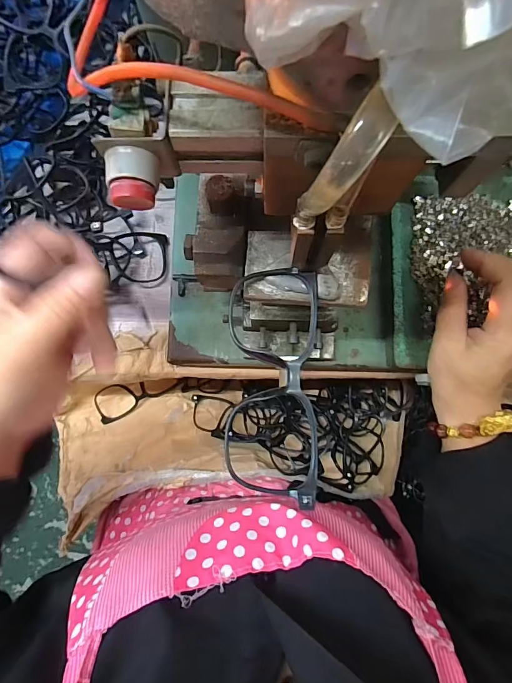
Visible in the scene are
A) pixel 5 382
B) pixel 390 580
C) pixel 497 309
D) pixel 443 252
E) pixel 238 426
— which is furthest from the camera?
pixel 238 426

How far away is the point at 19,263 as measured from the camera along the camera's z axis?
0.724 feet

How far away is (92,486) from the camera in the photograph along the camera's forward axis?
466 mm

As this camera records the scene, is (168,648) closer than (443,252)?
Yes

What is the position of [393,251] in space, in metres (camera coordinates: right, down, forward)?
(0.126, -0.082, 0.362)

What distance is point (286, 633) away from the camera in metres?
0.222

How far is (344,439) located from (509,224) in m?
0.301

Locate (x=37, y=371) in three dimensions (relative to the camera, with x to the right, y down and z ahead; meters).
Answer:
(-0.124, 0.017, 0.224)

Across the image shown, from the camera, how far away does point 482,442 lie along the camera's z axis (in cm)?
31.9

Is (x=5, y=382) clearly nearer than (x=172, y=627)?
Yes

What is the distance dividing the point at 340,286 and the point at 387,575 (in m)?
0.188

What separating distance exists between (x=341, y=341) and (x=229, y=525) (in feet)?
0.639

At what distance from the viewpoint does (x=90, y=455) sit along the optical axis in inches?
22.28

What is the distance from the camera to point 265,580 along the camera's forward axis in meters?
0.254

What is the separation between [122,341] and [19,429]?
0.180 metres

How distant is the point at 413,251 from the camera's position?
0.367m

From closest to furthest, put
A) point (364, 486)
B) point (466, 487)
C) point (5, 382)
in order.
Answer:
point (5, 382), point (466, 487), point (364, 486)

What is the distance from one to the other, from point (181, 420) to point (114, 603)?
32.7 centimetres

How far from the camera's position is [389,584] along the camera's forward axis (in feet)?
0.810

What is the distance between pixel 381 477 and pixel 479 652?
0.279 m

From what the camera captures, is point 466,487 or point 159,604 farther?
point 466,487

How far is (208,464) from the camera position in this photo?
48.6cm

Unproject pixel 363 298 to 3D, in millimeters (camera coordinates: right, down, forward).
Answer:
(66, -26, 243)
